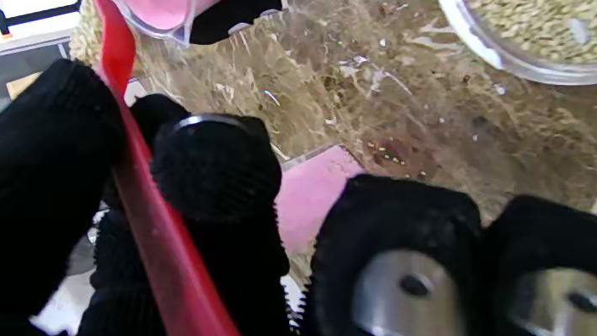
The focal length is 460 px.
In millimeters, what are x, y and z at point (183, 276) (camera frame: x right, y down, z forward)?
(-17, 16, 69)

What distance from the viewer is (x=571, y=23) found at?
14.8cm

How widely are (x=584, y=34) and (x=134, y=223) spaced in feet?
0.445

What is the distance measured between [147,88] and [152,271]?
27.74 inches

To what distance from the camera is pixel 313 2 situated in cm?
34.6

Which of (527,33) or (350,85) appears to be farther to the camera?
(350,85)

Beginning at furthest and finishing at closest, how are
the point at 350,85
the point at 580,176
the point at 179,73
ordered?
the point at 179,73 → the point at 350,85 → the point at 580,176

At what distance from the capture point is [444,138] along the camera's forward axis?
30.5cm

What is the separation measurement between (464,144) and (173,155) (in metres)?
0.251

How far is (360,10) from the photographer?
0.316 m

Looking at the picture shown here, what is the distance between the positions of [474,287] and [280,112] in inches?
14.75

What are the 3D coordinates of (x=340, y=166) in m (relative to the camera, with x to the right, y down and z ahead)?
(0.032, -0.002, 0.390)

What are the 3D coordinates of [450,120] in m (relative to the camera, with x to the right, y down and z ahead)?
(0.089, -0.029, 0.296)

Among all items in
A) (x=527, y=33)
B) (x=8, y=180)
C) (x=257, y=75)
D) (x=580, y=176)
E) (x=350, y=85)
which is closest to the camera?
(x=8, y=180)

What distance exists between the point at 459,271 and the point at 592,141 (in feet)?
0.690

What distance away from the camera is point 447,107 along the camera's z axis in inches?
11.59

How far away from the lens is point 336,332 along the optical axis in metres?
0.063

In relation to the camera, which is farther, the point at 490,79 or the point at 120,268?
the point at 490,79

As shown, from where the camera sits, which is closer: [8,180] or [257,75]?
[8,180]

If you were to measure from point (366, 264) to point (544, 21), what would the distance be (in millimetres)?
124

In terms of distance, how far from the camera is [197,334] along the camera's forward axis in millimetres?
65

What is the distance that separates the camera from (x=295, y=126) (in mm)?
425

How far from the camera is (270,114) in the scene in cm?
44.9
